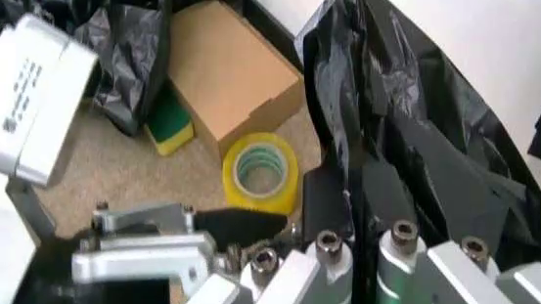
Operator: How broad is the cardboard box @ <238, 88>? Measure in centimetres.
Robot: About 19.1 centimetres across.
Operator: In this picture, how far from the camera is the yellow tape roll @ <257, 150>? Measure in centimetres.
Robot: That's 53.0 centimetres.
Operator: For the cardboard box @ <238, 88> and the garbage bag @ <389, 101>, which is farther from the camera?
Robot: The cardboard box lies farther out.
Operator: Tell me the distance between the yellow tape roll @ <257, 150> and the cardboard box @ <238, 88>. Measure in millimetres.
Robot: Looks like 96 millimetres.
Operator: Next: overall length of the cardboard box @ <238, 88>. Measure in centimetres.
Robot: Maybe 27.3 centimetres.
